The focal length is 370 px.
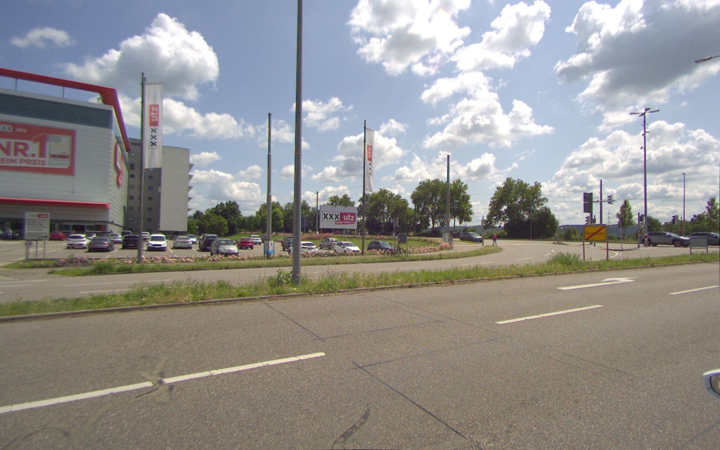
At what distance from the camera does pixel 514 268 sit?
38.9ft

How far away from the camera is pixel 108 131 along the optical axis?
70.5 metres

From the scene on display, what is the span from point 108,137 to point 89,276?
70.9 m

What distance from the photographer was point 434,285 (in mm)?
9046

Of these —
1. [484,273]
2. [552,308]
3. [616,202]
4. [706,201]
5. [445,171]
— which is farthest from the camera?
[616,202]

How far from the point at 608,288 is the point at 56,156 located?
8501 centimetres

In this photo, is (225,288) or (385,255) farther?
(385,255)

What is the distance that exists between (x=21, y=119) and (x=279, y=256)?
234ft

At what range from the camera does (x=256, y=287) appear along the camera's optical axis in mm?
8114

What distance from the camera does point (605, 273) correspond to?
1196 cm

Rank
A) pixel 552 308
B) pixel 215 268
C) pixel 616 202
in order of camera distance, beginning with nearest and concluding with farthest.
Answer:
1. pixel 552 308
2. pixel 215 268
3. pixel 616 202

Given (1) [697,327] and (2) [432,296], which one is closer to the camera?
(1) [697,327]

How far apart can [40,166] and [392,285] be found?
81.6 m

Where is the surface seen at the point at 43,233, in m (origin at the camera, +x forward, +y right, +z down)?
(24.11, -20.85, 0.39)

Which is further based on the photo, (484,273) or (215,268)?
(215,268)

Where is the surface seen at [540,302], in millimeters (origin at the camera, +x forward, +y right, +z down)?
(7268, 3501, 1420)

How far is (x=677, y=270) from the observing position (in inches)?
517

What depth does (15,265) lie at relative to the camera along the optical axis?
19312mm

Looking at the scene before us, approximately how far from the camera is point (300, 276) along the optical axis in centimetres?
899

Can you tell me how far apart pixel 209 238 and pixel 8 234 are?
38.2 meters

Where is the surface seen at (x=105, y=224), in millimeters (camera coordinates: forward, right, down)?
(70130, -48954, -664)

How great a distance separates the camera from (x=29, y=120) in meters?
64.7

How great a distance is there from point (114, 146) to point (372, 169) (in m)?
69.7
